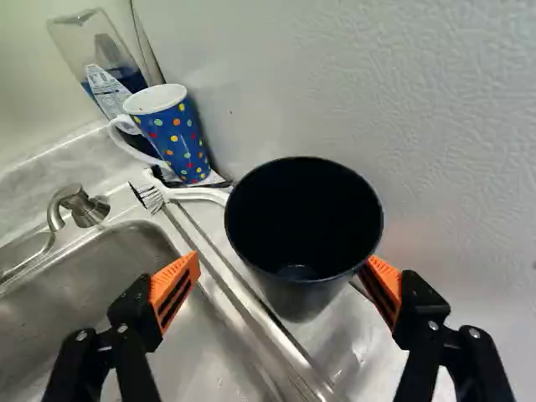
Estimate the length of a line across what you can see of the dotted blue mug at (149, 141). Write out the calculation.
Real size ≈ 12.5 cm
Edges: (122, 149), (198, 127)
Size in the image = √((198 − 122)² + (149 − 127)²) = 79 px
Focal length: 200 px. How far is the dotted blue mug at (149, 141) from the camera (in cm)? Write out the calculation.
Depth = focal length × real size / size in the image = 200 × 12.5 / 79 = 31.6 cm
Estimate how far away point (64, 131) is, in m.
0.332
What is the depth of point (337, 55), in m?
0.113
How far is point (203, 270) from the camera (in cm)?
27.1
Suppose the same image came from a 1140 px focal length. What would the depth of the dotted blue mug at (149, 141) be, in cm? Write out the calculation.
Depth = focal length × real size / size in the image = 1140 × 12.5 / 79 = 180.4 cm
